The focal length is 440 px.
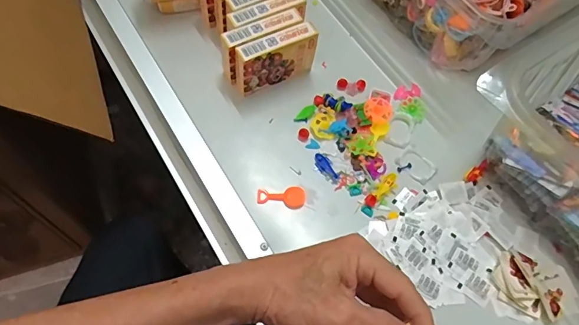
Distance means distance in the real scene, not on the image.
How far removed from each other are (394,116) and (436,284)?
19.3 centimetres

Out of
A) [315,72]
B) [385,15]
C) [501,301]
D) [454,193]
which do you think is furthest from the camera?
[385,15]

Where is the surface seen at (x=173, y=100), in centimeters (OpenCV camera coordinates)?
(-14.3, -7.6, 54.2)

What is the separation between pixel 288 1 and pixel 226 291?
1.105 feet

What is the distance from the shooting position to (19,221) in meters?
0.61

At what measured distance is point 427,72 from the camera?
55.6 cm

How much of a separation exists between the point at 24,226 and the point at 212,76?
356 mm

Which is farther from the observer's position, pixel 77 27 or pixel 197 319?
pixel 77 27

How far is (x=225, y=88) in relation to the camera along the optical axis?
20.46 inches

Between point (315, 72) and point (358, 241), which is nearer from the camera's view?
point (358, 241)

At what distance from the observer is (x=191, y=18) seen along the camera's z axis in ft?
1.85

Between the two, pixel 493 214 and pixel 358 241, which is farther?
pixel 493 214

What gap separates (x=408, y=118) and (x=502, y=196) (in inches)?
5.20

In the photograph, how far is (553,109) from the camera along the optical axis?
495mm

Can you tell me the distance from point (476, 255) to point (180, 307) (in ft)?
0.99

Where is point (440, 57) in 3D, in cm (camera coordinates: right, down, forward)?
(18.5, -12.9, 54.0)

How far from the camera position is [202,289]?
30.3 cm

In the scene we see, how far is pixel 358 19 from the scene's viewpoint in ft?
1.93

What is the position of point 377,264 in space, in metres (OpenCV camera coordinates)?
(0.063, 0.073, 0.316)

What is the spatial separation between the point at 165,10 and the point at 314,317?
0.43 meters

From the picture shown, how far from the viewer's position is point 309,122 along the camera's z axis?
1.649 feet

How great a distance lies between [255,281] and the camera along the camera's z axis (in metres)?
0.31

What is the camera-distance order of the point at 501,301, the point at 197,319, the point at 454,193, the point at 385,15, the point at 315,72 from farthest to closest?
1. the point at 385,15
2. the point at 315,72
3. the point at 454,193
4. the point at 501,301
5. the point at 197,319
